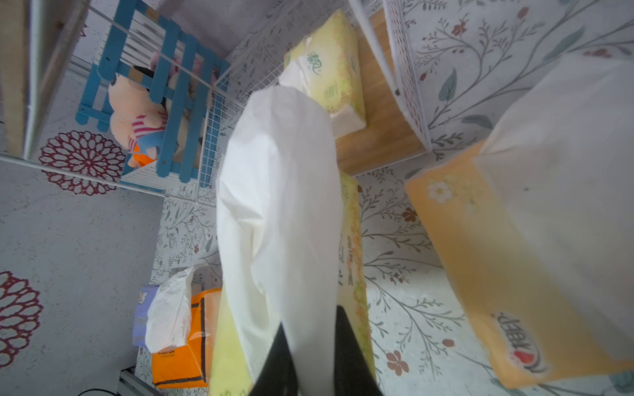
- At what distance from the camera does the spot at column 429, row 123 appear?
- 22.4 cm
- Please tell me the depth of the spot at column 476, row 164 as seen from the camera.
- 14.2 cm
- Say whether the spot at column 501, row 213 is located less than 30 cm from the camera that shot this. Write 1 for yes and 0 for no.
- 1
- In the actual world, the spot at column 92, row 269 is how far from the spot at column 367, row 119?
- 75.3 cm
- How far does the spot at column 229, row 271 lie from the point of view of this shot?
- 8.6 cm
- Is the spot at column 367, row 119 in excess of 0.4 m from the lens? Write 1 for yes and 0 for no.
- 0
